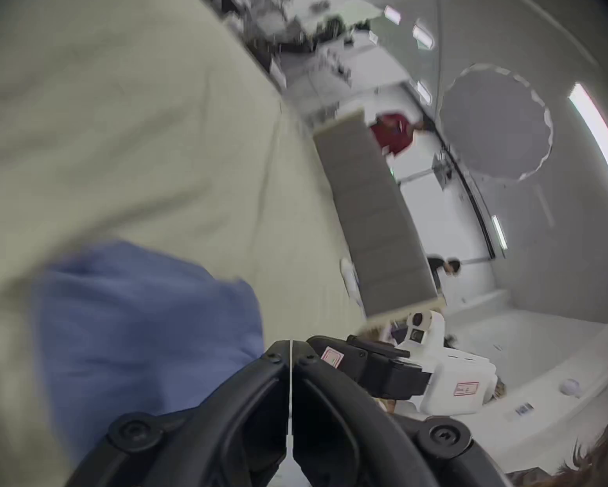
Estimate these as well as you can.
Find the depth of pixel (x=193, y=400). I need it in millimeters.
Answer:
Somewhere near 137 mm.
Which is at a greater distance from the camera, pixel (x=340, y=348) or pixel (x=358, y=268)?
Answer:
My answer is pixel (x=358, y=268).
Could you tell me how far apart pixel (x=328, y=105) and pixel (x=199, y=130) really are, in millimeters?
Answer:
Just about 2817 mm.
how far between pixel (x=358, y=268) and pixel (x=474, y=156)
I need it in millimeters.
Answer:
Roughly 1122 mm in a straight line.
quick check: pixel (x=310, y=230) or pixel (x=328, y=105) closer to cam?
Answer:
The nearer one is pixel (x=310, y=230).
